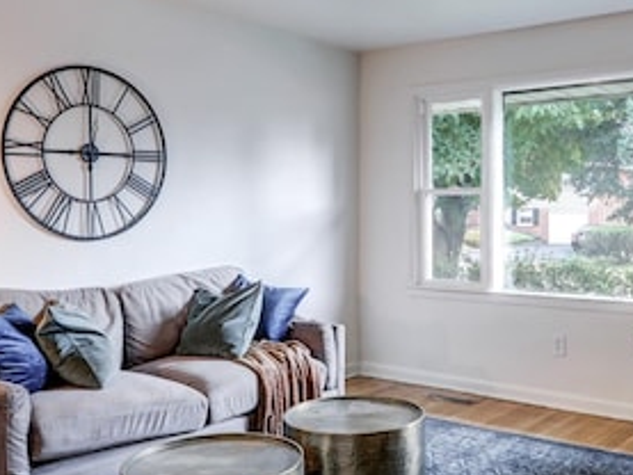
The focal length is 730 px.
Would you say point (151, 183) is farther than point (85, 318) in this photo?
Yes

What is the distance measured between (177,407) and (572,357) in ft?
7.96

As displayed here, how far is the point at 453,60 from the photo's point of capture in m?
5.09

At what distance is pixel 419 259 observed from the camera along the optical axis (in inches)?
211

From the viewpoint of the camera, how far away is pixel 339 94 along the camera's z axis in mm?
5553

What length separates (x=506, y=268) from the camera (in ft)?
16.3

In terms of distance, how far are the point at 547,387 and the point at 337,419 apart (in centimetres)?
197

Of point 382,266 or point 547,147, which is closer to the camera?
point 547,147

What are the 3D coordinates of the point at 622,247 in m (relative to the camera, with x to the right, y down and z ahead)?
(1.92, 0.06, 4.31)

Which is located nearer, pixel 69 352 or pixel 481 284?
pixel 69 352

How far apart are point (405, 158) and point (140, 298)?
2179 millimetres

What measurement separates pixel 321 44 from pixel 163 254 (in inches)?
76.2

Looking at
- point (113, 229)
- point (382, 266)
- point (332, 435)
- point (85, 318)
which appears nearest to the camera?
point (332, 435)

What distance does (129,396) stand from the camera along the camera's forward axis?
3.35 metres

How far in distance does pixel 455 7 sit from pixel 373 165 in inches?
62.7

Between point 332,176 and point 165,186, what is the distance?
1.38 m

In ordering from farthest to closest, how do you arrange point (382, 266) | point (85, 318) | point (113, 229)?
1. point (382, 266)
2. point (113, 229)
3. point (85, 318)

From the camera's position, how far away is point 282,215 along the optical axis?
5.19 m

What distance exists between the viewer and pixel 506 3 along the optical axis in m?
4.15

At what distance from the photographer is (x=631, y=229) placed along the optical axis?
14.0 ft

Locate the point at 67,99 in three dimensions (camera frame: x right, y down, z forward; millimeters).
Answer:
(-1237, -715, 4177)

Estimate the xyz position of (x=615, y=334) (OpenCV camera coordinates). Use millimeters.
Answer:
(1830, 599, 4215)

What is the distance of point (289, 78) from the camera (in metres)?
5.21
